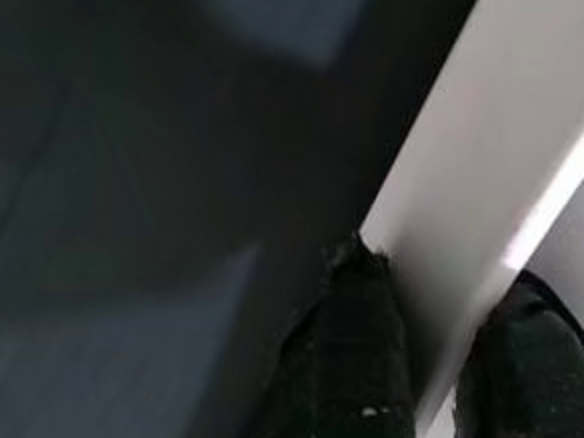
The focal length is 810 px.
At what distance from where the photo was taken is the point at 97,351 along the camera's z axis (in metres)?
0.138

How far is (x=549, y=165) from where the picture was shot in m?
0.071

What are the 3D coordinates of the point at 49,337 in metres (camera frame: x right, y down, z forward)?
(-0.039, 0.019, 0.135)

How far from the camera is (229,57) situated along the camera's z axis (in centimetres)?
11.6

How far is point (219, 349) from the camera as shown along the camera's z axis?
141mm

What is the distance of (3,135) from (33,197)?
1.0 centimetres

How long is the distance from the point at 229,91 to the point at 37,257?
0.129 ft

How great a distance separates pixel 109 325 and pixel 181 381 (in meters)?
0.017

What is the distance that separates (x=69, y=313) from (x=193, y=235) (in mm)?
24

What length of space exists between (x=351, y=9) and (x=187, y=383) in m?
0.071

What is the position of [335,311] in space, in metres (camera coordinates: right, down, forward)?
(0.004, 0.009, 0.077)

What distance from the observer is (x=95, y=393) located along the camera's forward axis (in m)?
0.142

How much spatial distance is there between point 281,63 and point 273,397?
0.059 meters

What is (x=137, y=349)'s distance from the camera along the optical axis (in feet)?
0.455

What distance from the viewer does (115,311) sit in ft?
0.440

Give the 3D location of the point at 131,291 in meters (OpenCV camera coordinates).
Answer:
(-0.026, 0.011, 0.133)

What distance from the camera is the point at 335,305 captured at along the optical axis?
0.254 feet

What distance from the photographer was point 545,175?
0.072 meters
